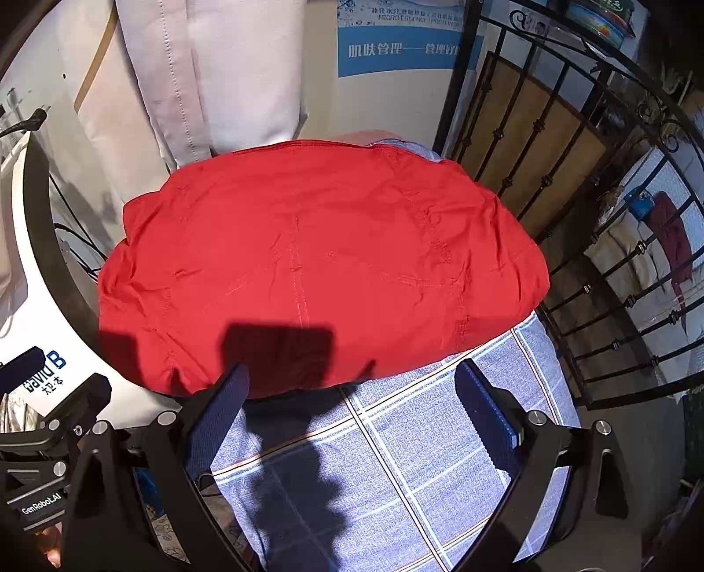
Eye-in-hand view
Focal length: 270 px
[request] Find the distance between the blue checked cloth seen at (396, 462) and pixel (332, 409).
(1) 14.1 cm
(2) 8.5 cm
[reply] (1)
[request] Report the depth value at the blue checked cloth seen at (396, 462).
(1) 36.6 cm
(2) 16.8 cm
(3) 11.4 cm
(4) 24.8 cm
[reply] (1)
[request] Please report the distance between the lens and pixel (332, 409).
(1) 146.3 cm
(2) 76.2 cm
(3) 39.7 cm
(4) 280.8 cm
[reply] (3)
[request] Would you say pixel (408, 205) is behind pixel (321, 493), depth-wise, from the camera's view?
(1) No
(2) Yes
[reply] (1)
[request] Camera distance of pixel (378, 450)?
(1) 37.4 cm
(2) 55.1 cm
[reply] (1)
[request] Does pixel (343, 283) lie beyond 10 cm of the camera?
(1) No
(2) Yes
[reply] (2)
